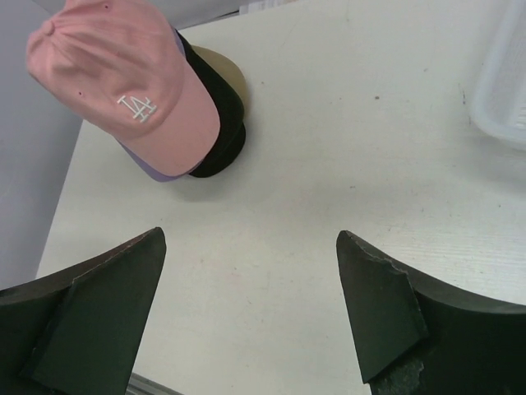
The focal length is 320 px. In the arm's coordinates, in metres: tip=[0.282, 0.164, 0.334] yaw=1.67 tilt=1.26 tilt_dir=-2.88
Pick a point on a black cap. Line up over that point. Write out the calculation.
Black cap: pixel (229, 113)
Spot straight below the gripper: (368, 288)
Gap right in the picture ≈ -0.155 m
Gap up in the picture ≈ 0.246 m
Picture right, in the arm's axes = (cos(yaw), sin(yaw)) = (cos(1.67), sin(1.67)) = (-0.099, 0.995)
Picture up, in the arm's axes = (-sin(yaw), cos(yaw)) = (-0.995, -0.099)
Move = gap right × picture right + gap up × picture up = -0.155 × (-0.099, 0.995) + 0.246 × (-0.995, -0.099) = (-0.229, -0.179) m
New position = tip + move = (0.282, 0.164) + (-0.229, -0.179) = (0.053, -0.015) m
Distance to move = √((-0.229)² + (-0.179)²) = 0.291 m
Already lined up (within 0.02 m)? 0.291 ≥ 0.02, so no
